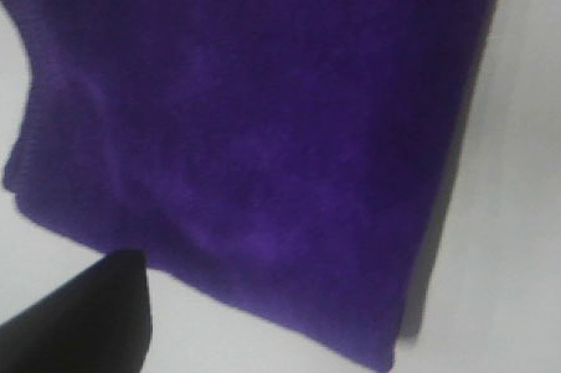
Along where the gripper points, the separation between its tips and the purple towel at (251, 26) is 9 cm.
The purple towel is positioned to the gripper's left.
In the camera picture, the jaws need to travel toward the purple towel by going up.
